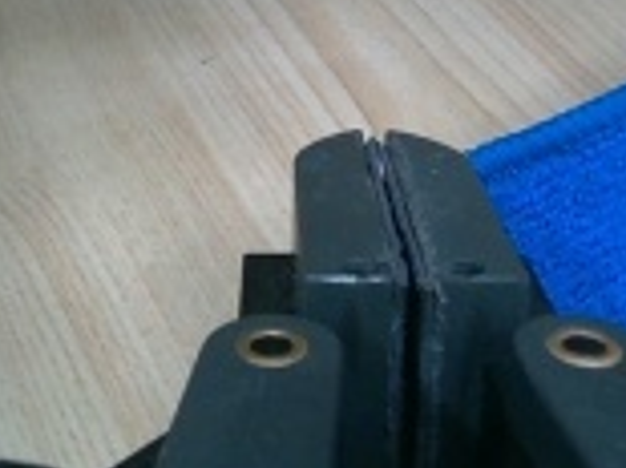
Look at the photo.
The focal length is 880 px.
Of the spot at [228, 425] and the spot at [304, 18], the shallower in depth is the spot at [228, 425].
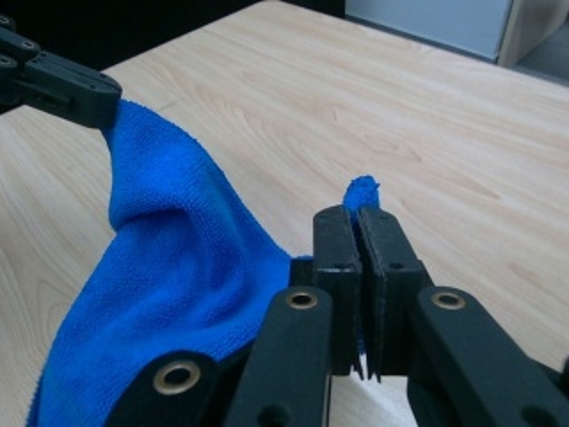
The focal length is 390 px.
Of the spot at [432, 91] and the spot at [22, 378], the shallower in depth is the spot at [22, 378].
